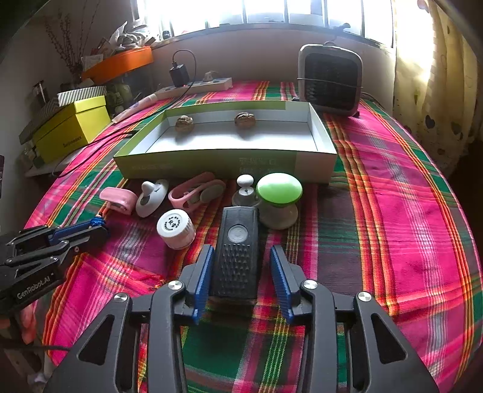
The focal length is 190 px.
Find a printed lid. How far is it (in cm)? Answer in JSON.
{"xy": [175, 227], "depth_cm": 12.9}
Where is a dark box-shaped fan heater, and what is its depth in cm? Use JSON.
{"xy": [330, 83], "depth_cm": 24.1}
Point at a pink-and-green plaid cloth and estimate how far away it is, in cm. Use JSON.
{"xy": [393, 187], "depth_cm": 15.7}
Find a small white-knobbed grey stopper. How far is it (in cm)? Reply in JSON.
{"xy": [245, 192], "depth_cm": 14.5}
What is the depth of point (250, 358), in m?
0.081
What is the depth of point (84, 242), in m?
0.114
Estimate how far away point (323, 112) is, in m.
0.289
